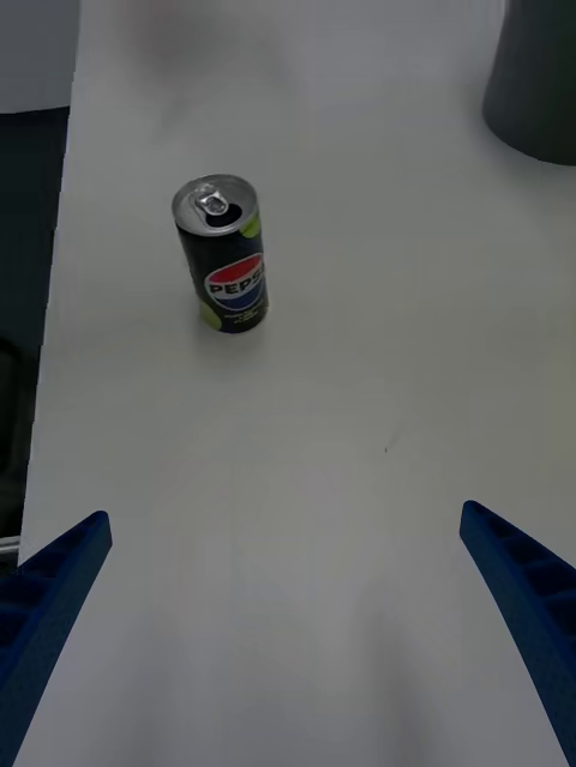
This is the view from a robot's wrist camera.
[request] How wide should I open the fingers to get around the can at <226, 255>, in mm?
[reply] Something like 47 mm.
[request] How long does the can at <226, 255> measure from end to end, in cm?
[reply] close to 10.9 cm
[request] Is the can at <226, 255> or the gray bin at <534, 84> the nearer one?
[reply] The can is the nearer one.
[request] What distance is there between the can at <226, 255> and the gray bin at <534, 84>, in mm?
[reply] Best guess: 339 mm.
